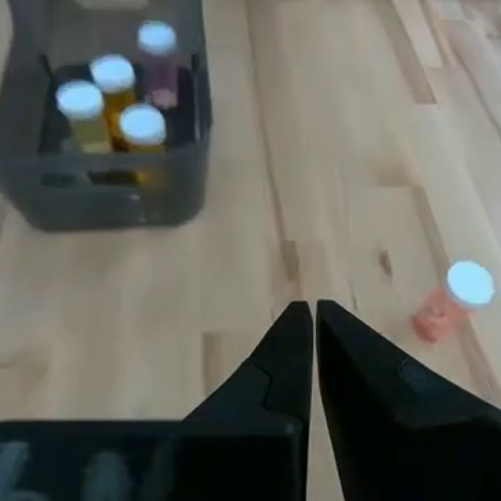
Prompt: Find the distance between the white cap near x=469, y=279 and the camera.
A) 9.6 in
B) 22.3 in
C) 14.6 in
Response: A

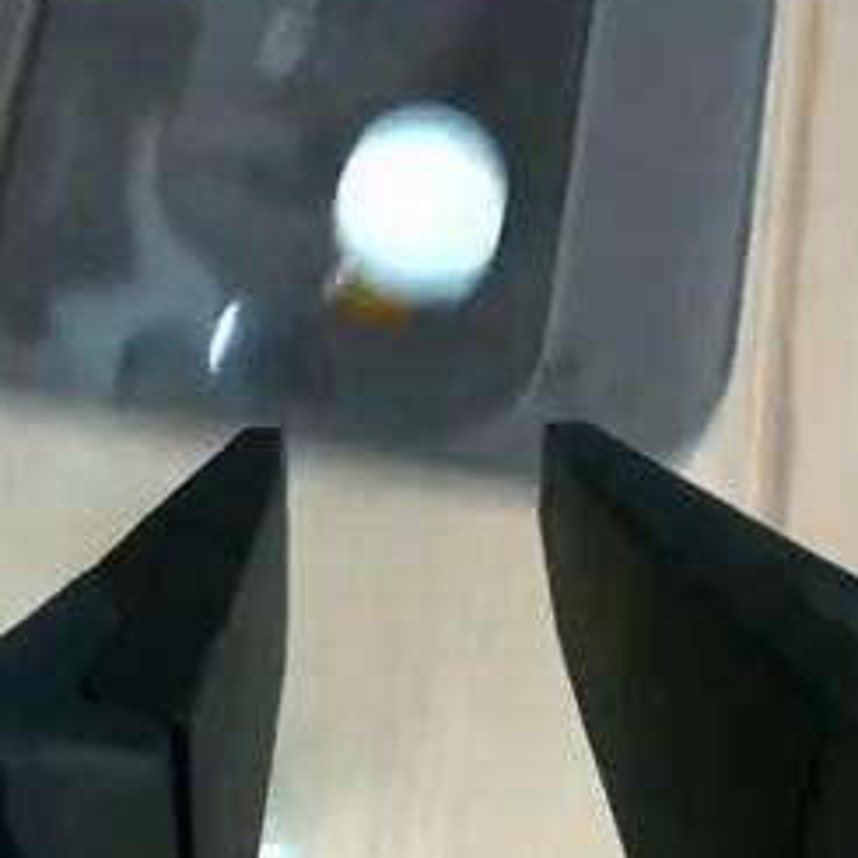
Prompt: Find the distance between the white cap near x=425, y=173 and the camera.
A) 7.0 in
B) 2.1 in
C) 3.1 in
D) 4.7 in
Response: A

